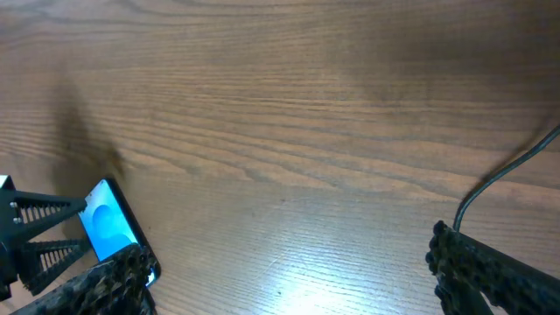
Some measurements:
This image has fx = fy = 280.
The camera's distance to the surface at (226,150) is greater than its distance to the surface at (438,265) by 0.245 m.
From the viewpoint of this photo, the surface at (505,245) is 0.229 m away.
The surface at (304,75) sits 0.305 m from the camera.
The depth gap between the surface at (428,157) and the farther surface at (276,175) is 0.050 m.
